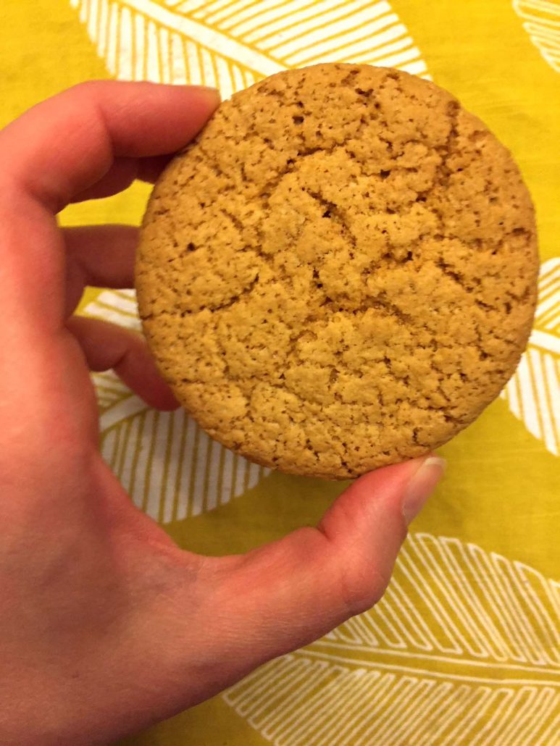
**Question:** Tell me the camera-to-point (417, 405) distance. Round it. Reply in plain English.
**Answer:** Relative to the camera, point (417, 405) sits at a depth of 8 in.

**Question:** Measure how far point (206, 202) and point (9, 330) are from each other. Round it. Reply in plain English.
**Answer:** The direct distance between point (206, 202) and point (9, 330) works out to 2 in.

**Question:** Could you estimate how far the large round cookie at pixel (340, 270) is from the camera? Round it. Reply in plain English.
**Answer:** From where the picture was taken, the large round cookie at pixel (340, 270) is about 7 in away.

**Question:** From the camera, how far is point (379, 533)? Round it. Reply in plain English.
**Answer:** The depth of point (379, 533) is 8 in.

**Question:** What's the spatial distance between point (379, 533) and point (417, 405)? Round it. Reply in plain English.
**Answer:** Going straight from point (379, 533) to point (417, 405) covers 1 in.

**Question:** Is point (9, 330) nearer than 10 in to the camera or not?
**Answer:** yes

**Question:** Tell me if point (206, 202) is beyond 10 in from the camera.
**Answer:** no

